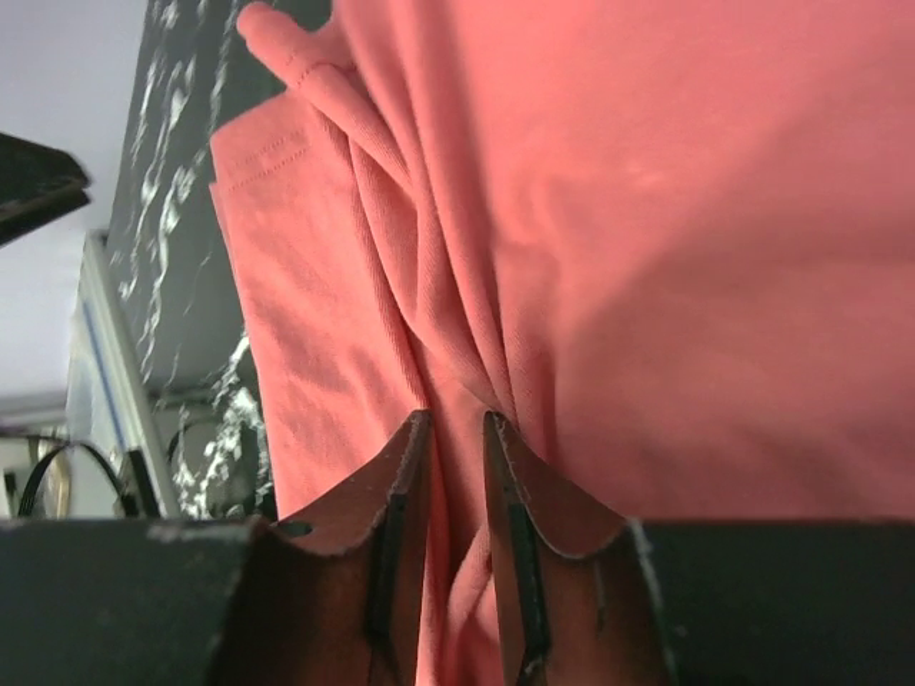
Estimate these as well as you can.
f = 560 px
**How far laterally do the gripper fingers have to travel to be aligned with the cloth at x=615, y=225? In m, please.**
0.035 m to the right

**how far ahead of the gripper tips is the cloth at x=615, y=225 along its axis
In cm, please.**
roughly 1.9 cm

